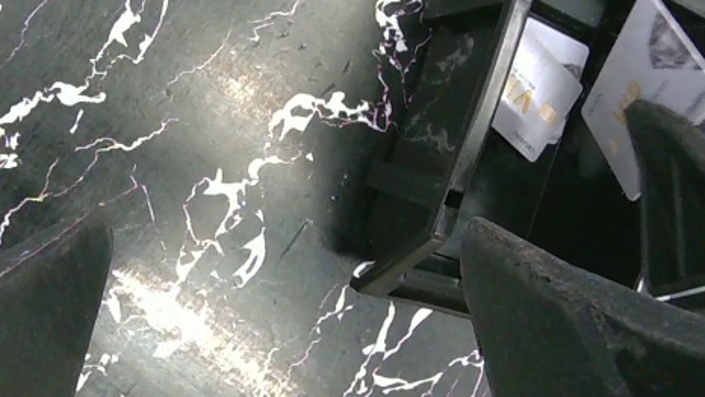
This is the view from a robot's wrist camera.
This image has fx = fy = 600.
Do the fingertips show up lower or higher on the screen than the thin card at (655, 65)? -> lower
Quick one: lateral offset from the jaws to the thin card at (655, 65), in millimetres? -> right by 147
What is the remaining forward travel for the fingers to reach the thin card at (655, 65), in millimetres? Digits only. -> 97
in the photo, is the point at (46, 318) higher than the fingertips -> no
